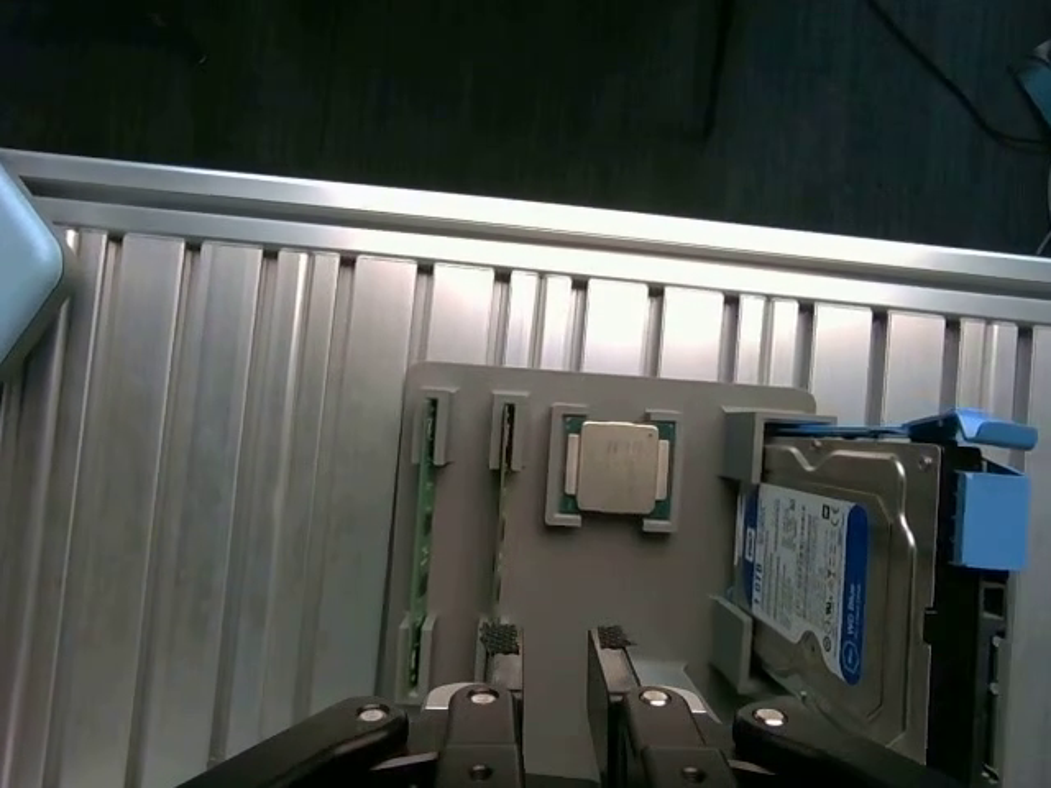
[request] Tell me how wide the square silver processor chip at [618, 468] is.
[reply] Around 3.8 centimeters
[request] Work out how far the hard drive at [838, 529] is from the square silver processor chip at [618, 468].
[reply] Around 10.7 centimeters
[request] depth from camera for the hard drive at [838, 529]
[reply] Around 22.4 centimeters
